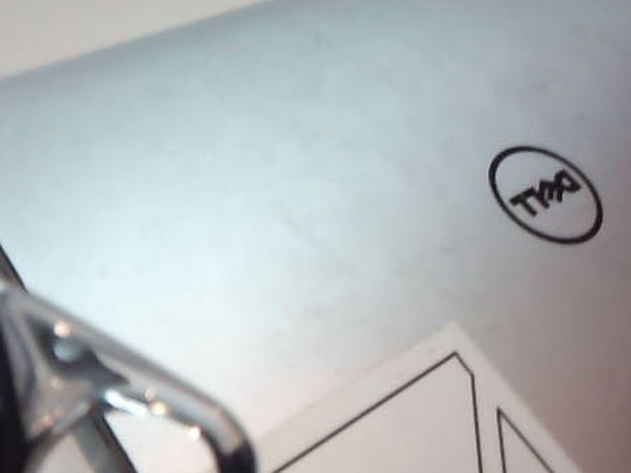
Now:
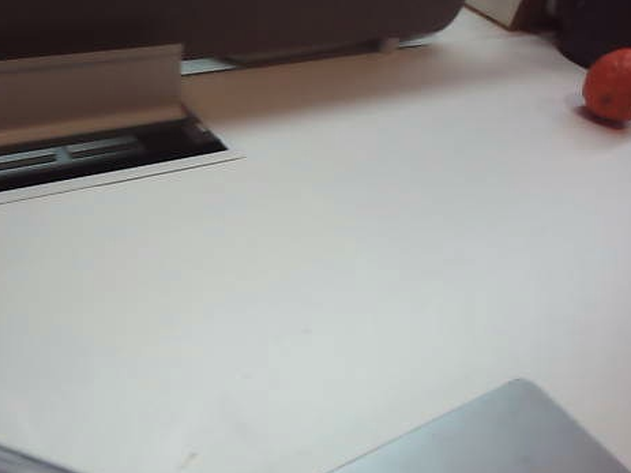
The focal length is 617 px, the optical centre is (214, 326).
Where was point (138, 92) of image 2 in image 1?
out of view
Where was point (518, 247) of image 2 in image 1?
out of view
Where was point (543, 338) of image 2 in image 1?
out of view
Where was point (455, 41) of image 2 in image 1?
out of view
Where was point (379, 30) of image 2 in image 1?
out of view
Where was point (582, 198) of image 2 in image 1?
out of view
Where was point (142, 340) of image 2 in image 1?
out of view
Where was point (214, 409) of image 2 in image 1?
out of view
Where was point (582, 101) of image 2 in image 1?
out of view
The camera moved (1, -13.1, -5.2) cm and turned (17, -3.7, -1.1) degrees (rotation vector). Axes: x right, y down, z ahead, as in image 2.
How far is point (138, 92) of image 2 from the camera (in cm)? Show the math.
In image 1: out of view, so can't triangulate
Depth: about 61.0 cm
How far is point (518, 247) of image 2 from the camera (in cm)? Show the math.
In image 1: out of view, so can't triangulate
Depth: about 52.8 cm
